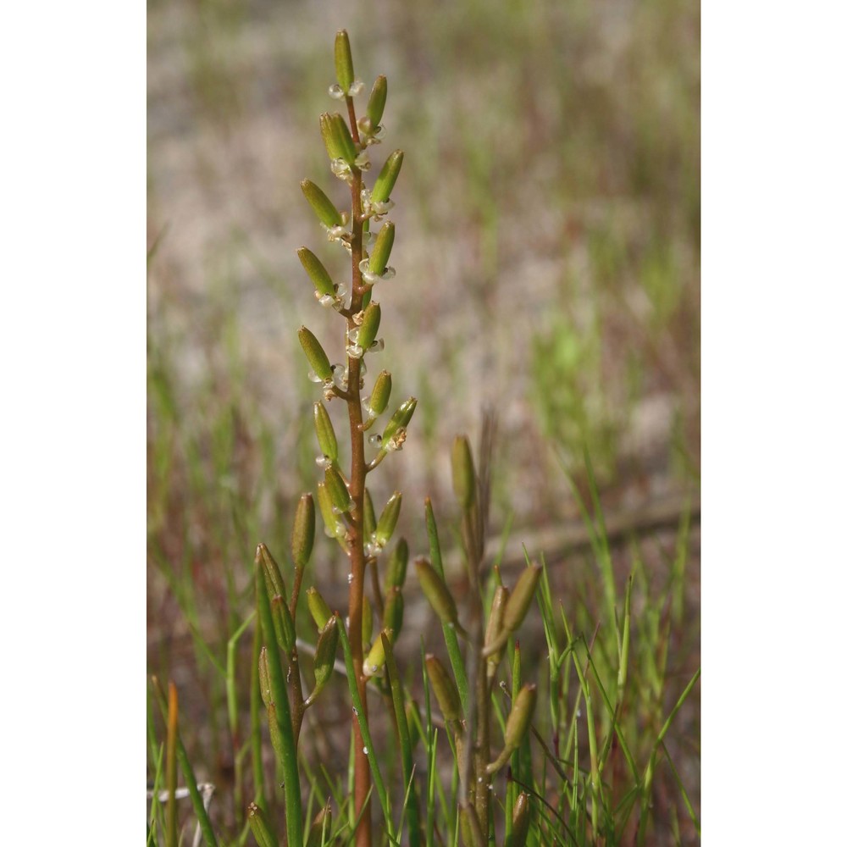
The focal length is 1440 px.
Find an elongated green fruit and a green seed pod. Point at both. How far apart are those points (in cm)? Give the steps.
Elongated green fruit: at (324, 656), depth: about 17.7 cm
Green seed pod: at (495, 626), depth: about 15.9 cm
Offset in the image plane: about 2.1 cm
Depth offset = 17.7 - 15.9 = 1.8 cm
Distance = sqrt(offset in the image plane^2 + depth offset^2) = sqrt(2.1^2 + 1.8^2) = 2.8 cm
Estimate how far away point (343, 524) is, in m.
0.180
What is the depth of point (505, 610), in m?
0.158
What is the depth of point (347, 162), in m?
0.173
